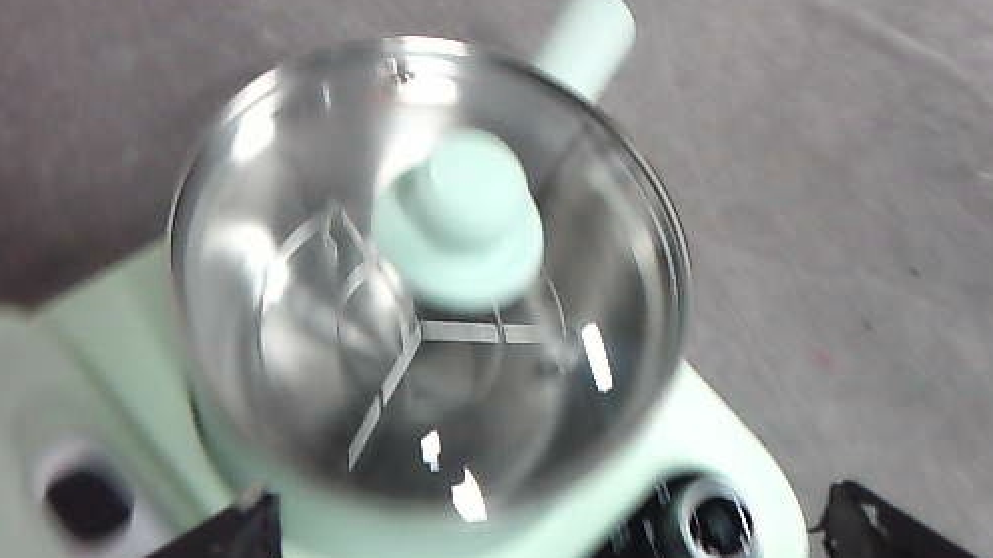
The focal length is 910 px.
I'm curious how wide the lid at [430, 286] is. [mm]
43 millimetres

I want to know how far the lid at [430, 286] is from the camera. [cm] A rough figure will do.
25 centimetres

